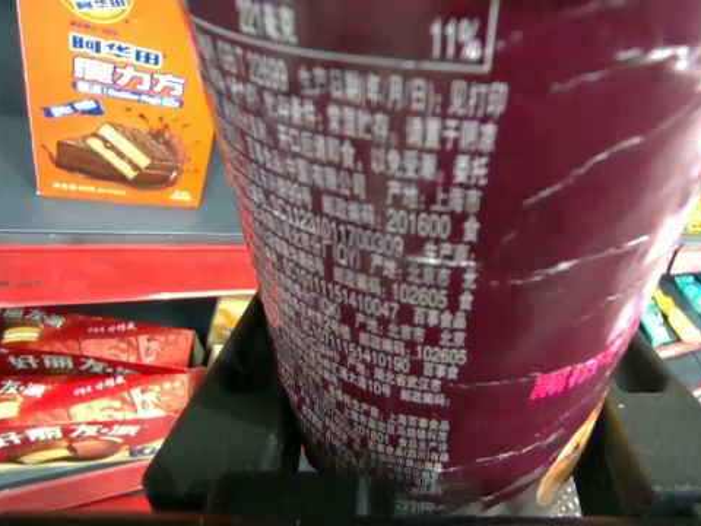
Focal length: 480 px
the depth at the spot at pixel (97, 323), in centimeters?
roughly 55.3 cm
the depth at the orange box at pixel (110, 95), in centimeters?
roughly 28.9 cm
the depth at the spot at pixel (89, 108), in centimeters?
roughly 29.2 cm
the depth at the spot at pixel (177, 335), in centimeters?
roughly 57.6 cm
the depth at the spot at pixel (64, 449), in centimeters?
roughly 52.2 cm
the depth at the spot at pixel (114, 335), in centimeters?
roughly 55.3 cm
